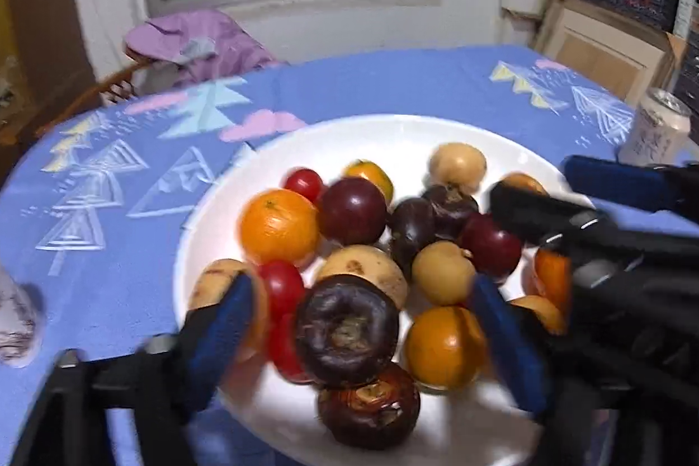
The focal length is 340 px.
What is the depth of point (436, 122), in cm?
27.1
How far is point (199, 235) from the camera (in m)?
0.179
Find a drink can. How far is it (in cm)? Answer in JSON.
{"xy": [648, 132], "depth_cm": 23.9}
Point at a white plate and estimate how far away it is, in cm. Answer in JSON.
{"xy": [471, 433], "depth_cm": 11.4}
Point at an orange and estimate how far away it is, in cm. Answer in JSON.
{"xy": [278, 224], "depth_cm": 17.2}
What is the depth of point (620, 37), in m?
0.882
